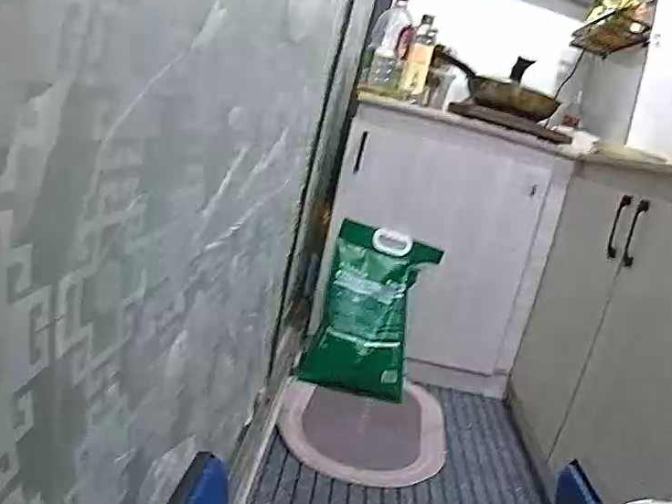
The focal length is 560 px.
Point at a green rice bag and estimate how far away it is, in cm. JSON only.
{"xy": [355, 353], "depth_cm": 138.0}
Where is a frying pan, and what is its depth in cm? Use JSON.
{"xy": [496, 93], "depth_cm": 156.9}
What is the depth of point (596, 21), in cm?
144.7
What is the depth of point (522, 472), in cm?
123.7
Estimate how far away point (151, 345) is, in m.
0.351
